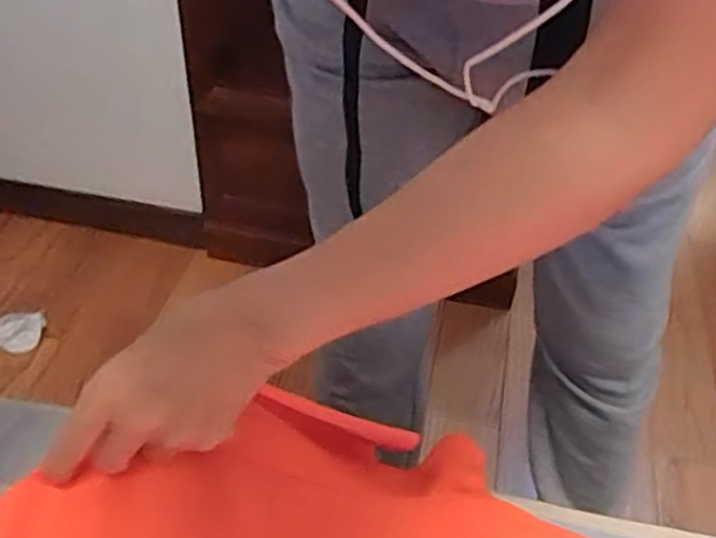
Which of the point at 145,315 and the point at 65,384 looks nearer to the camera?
the point at 65,384

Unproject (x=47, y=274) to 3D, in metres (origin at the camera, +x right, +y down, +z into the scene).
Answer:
(-0.581, 0.013, 1.409)

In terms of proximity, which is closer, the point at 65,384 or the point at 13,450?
the point at 13,450

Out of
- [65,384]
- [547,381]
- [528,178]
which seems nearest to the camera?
[528,178]

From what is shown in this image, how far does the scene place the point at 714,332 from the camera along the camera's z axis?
4.558 ft

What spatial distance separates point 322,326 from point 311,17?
0.296 metres

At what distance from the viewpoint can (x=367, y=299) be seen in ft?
1.249

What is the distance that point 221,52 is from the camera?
116.3cm

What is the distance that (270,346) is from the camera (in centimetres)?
39.6

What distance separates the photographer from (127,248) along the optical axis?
1.456m

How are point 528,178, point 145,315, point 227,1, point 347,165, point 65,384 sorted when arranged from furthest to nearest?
point 145,315 → point 65,384 → point 227,1 → point 347,165 → point 528,178

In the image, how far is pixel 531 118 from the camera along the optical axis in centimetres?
34.8

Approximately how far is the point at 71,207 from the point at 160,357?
1.298 meters

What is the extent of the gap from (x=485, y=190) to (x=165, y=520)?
0.857ft

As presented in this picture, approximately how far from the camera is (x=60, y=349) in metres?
1.291

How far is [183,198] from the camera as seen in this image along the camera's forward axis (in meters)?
1.332

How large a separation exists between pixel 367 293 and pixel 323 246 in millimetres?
35

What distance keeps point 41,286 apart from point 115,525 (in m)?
1.078

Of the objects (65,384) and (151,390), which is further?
(65,384)

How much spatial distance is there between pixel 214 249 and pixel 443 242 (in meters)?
1.181

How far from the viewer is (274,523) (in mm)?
434

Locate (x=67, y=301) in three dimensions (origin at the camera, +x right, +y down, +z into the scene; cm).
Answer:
(-52.6, 6.1, 135.6)

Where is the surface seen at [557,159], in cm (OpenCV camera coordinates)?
(8.9, -4.8, 32.5)
